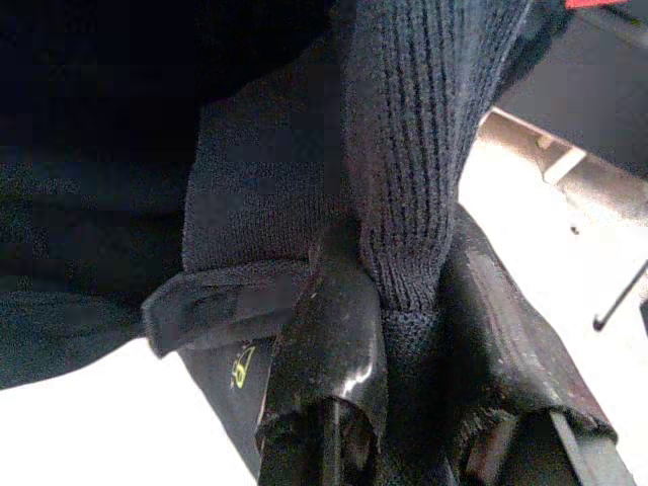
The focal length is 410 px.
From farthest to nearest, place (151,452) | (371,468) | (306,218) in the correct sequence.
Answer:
(151,452), (306,218), (371,468)

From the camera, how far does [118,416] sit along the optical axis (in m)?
0.65

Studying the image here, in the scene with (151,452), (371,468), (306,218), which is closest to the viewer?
(371,468)

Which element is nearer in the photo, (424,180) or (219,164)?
(424,180)

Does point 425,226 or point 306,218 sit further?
point 306,218

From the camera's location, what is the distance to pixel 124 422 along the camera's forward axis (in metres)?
0.65

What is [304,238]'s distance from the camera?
0.11 meters

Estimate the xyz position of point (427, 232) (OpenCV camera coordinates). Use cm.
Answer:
(1.6, -0.1, 6.3)

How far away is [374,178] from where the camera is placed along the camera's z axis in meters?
0.06

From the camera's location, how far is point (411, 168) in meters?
0.06

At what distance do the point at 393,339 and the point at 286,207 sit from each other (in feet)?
0.19

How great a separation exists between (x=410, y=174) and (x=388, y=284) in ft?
0.06

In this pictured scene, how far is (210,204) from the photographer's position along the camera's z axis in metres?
0.13

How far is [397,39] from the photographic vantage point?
0.06 m

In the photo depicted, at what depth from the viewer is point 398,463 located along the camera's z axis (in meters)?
0.07

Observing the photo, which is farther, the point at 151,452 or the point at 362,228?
the point at 151,452

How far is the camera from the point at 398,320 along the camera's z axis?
0.213 ft

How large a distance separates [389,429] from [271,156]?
83mm

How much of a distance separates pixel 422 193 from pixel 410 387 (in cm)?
3.1

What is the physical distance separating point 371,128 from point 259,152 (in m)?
0.07

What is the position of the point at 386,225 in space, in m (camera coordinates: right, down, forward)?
(0.010, -0.002, 0.063)

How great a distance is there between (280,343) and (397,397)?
0.069 feet

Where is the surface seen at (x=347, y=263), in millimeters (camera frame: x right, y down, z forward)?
(4, 4, 66)
